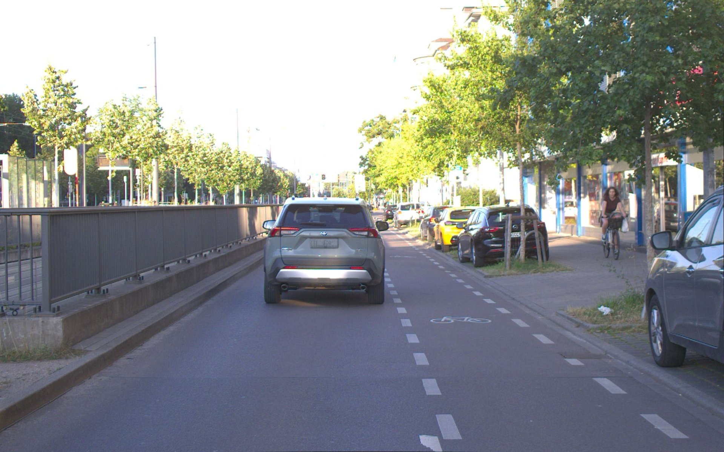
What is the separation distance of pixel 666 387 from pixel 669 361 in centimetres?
64

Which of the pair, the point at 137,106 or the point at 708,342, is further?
the point at 137,106

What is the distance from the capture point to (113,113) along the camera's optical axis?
51944 mm

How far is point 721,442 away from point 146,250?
1010cm

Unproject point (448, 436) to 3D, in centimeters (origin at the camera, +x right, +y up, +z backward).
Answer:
(61, -146, -884)

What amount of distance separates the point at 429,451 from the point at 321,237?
34.5 feet

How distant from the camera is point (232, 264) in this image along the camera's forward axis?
2648 centimetres

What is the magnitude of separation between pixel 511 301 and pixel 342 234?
397 centimetres

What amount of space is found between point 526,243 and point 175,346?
15.6 meters

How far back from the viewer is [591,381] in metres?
11.6

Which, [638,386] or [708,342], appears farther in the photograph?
[638,386]

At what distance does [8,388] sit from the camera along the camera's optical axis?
10176 mm

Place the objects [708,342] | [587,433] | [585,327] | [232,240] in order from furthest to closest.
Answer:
[232,240] → [585,327] → [708,342] → [587,433]

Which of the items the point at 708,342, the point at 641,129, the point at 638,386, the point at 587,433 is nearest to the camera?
the point at 587,433

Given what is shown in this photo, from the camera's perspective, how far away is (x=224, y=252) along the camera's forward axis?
27.0 metres

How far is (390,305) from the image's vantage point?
19451 mm

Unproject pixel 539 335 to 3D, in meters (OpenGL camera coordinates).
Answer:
(2.17, -1.37, -15.59)

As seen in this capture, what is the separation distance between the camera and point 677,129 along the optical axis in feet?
50.4

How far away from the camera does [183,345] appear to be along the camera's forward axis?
47.2 feet

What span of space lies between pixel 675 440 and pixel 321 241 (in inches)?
411

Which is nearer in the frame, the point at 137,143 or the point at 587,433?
the point at 587,433

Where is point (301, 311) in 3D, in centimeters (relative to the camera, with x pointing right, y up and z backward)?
(-86, -132, -1902)

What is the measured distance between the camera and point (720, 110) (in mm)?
16007
